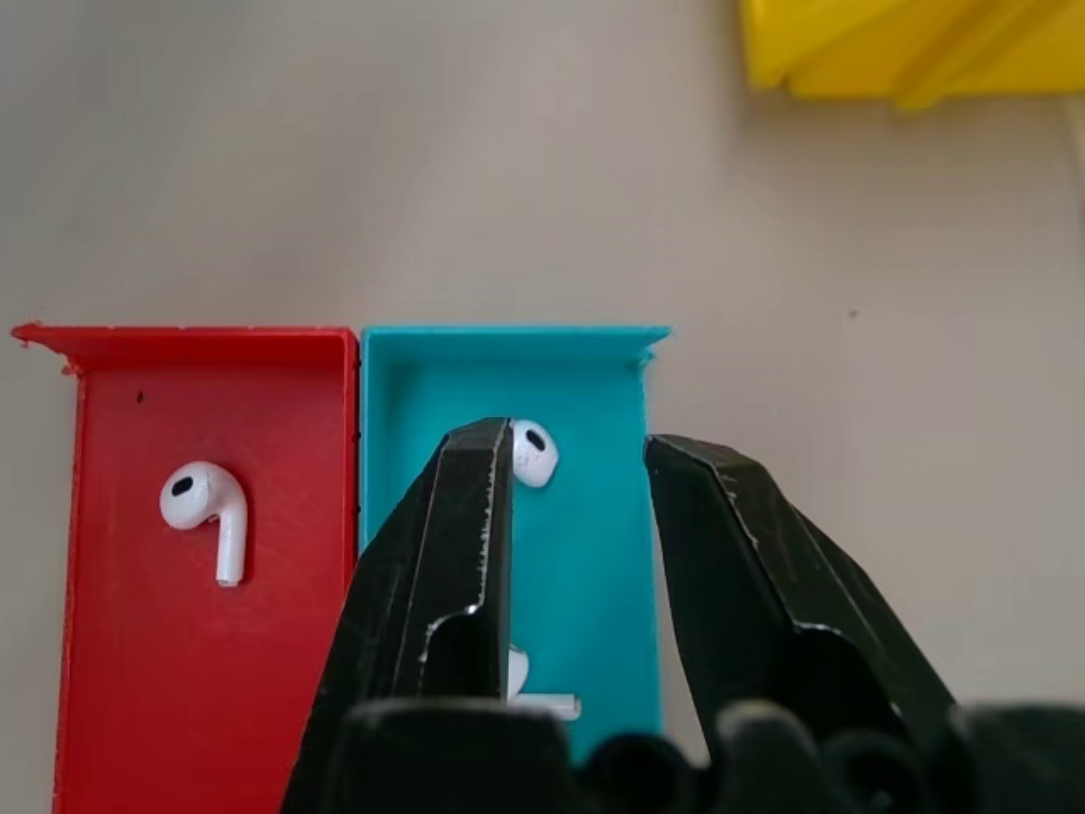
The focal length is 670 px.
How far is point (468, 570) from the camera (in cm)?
6.4
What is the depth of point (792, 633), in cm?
6.2
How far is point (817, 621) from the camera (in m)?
0.062
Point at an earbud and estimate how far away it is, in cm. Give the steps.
Location: (200, 492)
Endpoints: (175, 471), (245, 552)
Span in the image = sqrt((245 - 175)**2 + (552 - 471)**2) = 107 px
Actual span ~ 2.5 cm
Distance from the camera = focal length * actual span / span in the image = 670 * 2.5 / 107 = 15.7 cm
